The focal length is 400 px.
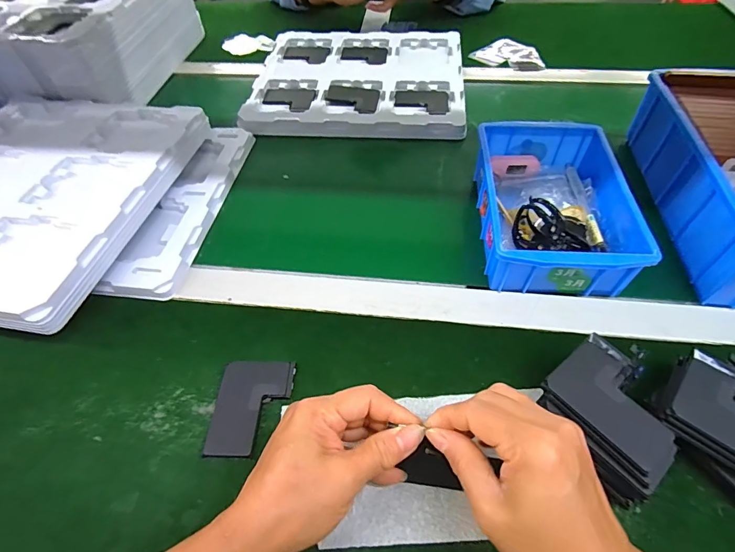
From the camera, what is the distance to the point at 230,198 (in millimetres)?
483

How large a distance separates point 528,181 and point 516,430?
339mm

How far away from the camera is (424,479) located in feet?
0.90

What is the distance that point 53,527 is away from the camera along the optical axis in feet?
0.90

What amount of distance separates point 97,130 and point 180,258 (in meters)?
0.23

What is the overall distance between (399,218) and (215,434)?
30.6cm

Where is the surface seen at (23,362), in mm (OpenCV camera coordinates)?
(-296, 75, 346)

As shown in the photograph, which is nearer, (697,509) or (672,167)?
(697,509)

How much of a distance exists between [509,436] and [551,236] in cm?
22.4

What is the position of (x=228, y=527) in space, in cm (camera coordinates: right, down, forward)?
(-7.4, 13.4, 21.5)

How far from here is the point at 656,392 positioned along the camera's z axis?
0.998 ft

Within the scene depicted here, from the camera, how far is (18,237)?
1.275ft

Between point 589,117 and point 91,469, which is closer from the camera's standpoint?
point 91,469

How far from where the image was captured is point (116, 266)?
40.1 centimetres

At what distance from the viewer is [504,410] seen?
22.3 centimetres

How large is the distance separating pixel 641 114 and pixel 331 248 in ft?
1.36

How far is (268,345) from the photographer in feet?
1.18

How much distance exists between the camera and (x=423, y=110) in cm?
56.5

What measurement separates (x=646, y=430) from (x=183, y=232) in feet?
1.44

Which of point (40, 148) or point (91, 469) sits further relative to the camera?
point (40, 148)

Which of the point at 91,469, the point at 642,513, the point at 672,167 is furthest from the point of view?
the point at 672,167

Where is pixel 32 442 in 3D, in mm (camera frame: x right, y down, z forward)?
(-256, 127, 308)

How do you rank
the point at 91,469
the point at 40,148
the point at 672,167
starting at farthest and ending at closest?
1. the point at 40,148
2. the point at 672,167
3. the point at 91,469
